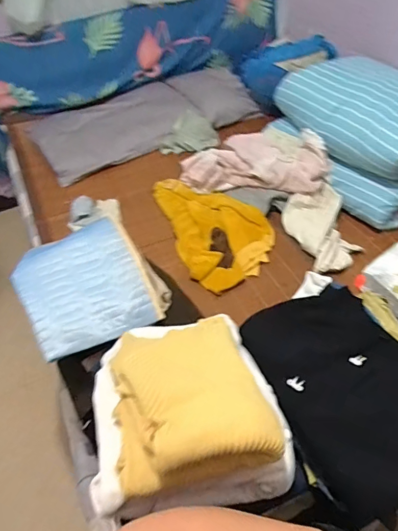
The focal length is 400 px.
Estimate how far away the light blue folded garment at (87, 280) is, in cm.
79.7
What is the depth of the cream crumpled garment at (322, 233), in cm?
127.7
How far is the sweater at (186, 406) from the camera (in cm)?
55.3
